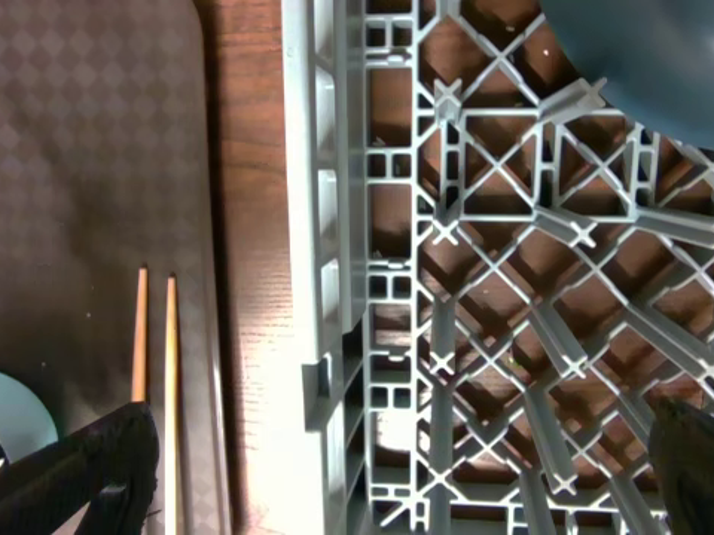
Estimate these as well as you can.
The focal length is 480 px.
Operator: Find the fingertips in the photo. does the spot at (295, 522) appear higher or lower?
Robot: The spot at (295, 522) is lower in the photo.
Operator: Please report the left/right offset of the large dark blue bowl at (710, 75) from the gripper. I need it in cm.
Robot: I'd say 10.8 cm to the right.
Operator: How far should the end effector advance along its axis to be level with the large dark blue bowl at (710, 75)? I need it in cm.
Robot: Roughly 11.3 cm ahead of the tips.
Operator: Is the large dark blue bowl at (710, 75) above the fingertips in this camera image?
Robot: Yes.
